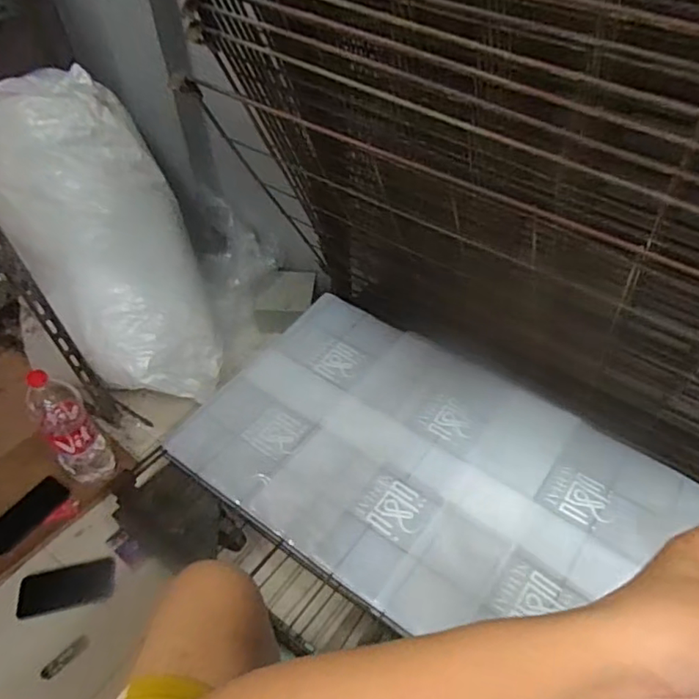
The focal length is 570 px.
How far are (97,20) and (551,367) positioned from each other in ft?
4.072

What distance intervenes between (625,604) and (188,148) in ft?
4.606

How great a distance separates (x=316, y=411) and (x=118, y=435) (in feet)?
1.654

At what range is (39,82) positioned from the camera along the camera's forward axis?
1.147m

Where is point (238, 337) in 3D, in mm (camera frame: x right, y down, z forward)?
(-272, -29, 1411)

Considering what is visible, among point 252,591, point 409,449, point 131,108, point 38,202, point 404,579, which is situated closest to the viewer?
point 252,591

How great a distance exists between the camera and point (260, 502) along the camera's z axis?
0.974m

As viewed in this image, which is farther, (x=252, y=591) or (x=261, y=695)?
(x=252, y=591)

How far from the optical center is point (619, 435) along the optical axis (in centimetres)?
101.3

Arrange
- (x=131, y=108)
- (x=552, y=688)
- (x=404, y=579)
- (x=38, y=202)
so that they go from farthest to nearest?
(x=131, y=108), (x=38, y=202), (x=404, y=579), (x=552, y=688)

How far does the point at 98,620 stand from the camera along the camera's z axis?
104.5cm

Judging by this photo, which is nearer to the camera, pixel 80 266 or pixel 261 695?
pixel 261 695

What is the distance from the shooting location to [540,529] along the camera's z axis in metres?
0.926

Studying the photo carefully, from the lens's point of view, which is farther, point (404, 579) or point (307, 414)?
point (307, 414)

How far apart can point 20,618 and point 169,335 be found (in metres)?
0.582

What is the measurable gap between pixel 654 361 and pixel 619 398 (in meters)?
0.101

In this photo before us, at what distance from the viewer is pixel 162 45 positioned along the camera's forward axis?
1.242m

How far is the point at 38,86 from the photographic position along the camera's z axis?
3.765 ft

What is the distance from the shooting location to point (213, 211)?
59.41 inches

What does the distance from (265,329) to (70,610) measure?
0.740m

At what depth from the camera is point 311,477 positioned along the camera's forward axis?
100.4 centimetres

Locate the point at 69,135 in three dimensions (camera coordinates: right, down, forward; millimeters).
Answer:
(-557, -427, 1154)

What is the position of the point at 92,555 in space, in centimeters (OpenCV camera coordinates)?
(-49.9, 40.1, 112.0)
